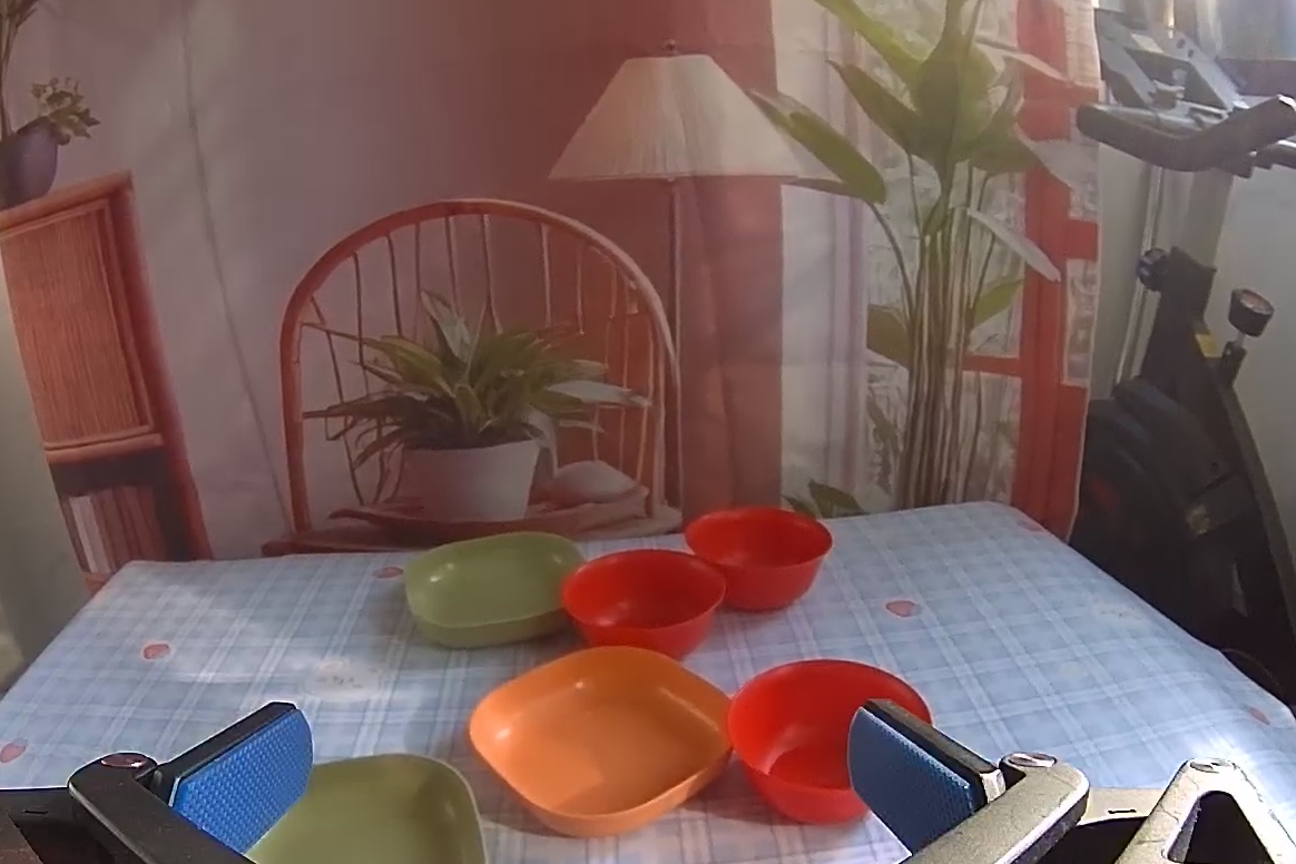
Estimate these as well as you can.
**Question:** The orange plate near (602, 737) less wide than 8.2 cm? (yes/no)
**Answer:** No.

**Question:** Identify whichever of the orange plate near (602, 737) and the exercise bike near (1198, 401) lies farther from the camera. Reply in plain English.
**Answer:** When the orange plate near (602, 737) and the exercise bike near (1198, 401) are compared by camera distance, the farther is the exercise bike.

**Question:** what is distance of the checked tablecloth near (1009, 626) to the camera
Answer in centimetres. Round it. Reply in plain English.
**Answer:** The checked tablecloth near (1009, 626) has a depth from the camera of 58 cm.

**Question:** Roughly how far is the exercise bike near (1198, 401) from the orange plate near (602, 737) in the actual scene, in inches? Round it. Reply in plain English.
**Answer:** Measured point to point, the exercise bike near (1198, 401) and the orange plate near (602, 737) are 30 in apart.

